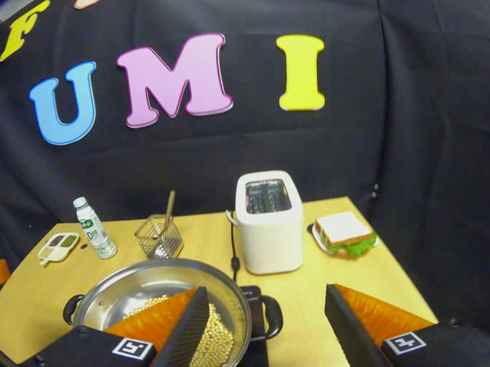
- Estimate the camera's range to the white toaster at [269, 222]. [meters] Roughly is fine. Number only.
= 0.40
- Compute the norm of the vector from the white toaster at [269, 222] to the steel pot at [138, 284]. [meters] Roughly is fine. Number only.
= 0.27
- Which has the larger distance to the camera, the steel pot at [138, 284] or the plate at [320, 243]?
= plate
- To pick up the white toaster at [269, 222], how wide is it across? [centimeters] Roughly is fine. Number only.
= 12
